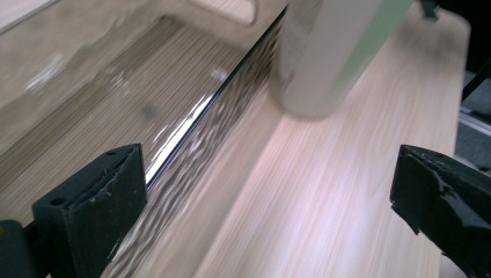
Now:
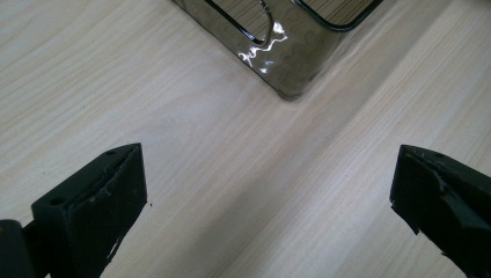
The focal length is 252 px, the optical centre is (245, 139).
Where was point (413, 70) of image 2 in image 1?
[248, 209]
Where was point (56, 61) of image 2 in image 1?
out of view
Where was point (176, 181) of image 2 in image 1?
out of view
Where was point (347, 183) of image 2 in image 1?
out of view
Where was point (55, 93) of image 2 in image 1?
out of view
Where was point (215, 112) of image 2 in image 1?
out of view
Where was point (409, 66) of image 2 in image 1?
[243, 207]
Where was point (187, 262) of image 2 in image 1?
out of view
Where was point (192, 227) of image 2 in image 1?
out of view
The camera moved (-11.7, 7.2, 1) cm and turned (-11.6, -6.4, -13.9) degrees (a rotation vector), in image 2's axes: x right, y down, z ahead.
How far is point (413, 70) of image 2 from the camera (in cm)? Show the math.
In image 1: (248, 209)
Lens distortion: small
Corrected for the turn = (248, 209) rotated by (11.6, 6.4, 13.9) degrees = (265, 159)
Shift in x = 265 − 413 = -148 px
Pixels from centre = 265 − 245 = 20 px
Depth = (focal length × move right − pixels from centre × move ahead) / shift = (252 × (-11.7) − 20 × 1) / (-148) = (-2948.4 − 20) / (-148) = -2968.4 / (-148) = 20.1 cm
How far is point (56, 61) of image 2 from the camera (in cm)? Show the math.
In image 1: out of view, so can't triangulate
Depth ≈ 17.4 cm
